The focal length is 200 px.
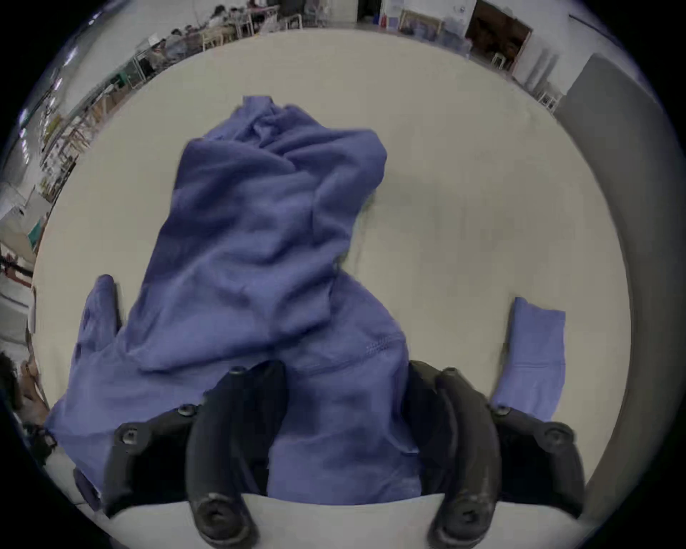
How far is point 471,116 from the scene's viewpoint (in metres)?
0.196
